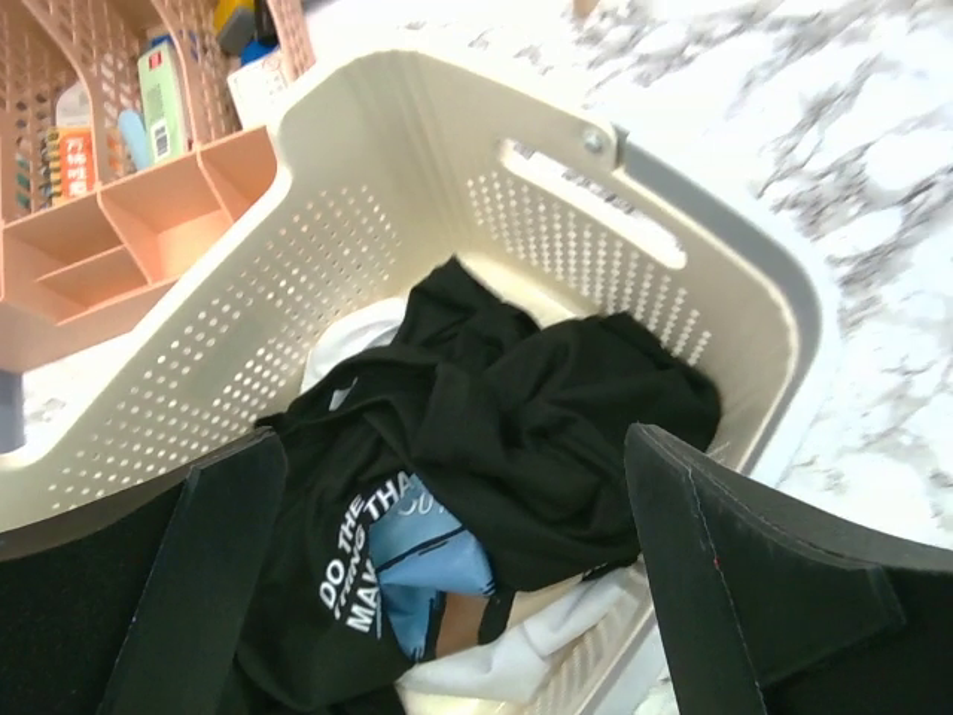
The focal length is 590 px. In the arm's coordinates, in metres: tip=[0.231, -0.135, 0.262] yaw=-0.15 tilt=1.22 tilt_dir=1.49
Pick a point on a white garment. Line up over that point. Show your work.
White garment: at (508, 669)
Spot straight below the gripper: (515, 495)
Offset right in the picture ≈ -0.014 m
Offset up in the picture ≈ -0.082 m
Picture right, in the arm's axes = (cos(yaw), sin(yaw)) = (cos(-0.15), sin(-0.15)) = (0.989, -0.149)
Picture up, in the arm's axes = (-sin(yaw), cos(yaw)) = (0.149, 0.989)
Move = offset right × picture right + offset up × picture up = -0.014 × (0.989, -0.149) + (-0.082) × (0.149, 0.989) = (-0.026, -0.079) m
New position = tip + move = (0.231, -0.135) + (-0.026, -0.079) = (0.205, -0.214) m
Distance to move = √((-0.026)² + (-0.079)²) = 0.083 m
Lined up to begin with (within 0.02 m)? 0.083 ≥ 0.02, so no
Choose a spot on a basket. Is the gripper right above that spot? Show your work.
Basket: at (402, 142)
Spot straight below the gripper: (515, 495)
Offset right in the picture ≈ -0.055 m
Offset up in the picture ≈ 0.192 m
Picture right, in the arm's axes = (cos(yaw), sin(yaw)) = (cos(-0.15), sin(-0.15)) = (0.989, -0.149)
Picture up, in the arm's axes = (-sin(yaw), cos(yaw)) = (0.149, 0.989)
Move = offset right × picture right + offset up × picture up = -0.055 × (0.989, -0.149) + 0.192 × (0.149, 0.989) = (-0.026, 0.198) m
New position = tip + move = (0.231, -0.135) + (-0.026, 0.198) = (0.205, 0.063) m
Distance to move = √((-0.026)² + 0.198²) = 0.200 m
Lined up (within 0.02 m)? 0.200 ≥ 0.02, so no
